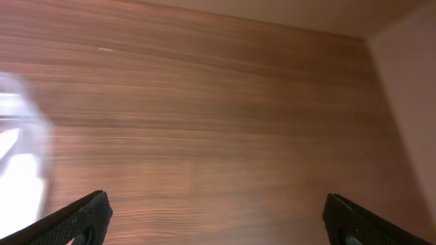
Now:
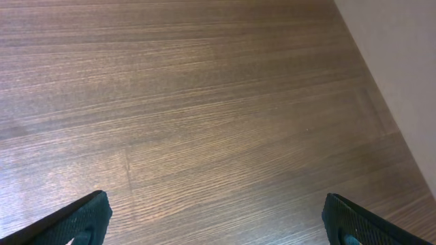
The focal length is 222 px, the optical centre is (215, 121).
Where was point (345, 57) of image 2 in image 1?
[381, 119]
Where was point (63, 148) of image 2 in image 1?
[144, 146]
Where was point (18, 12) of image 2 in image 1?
[127, 23]
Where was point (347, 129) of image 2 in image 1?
[378, 184]
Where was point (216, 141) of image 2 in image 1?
[270, 169]
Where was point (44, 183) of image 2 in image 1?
[124, 174]
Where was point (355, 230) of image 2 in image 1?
on the gripper
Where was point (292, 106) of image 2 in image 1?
[334, 152]
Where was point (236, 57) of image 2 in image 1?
[293, 99]
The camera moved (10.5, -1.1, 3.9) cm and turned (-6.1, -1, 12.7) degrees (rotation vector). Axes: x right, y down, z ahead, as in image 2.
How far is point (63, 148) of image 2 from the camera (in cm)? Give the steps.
In image 1: (144, 146)
Lens distortion: small
Corrected for the turn = (144, 146) rotated by (6.1, 1, -12.7) degrees = (153, 137)
Parallax in x = 153 - 63 = 90 px
Pixels from centre = 153 - 215 = -62 px
Depth = (focal length · move right - pixels from centre · move ahead) / parallax = (222 · 10.5 - (-62) · 3.9) / 90 = (2331 - (-241.8)) / 90 = 2572.8 / 90 = 28.6 cm
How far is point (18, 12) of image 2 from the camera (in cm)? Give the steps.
In image 1: (127, 23)
Lens distortion: small
Corrected for the turn = (127, 23) rotated by (6.1, 1, -12.7) degrees = (104, 17)
Parallax in x = 104 - 18 = 86 px
Pixels from centre = 104 - 215 = -111 px
Depth = (focal length · move right - pixels from centre · move ahead) / parallax = (222 · 10.5 - (-111) · 3.9) / 86 = (2331 - (-432.9)) / 86 = 2763.9 / 86 = 32.1 cm
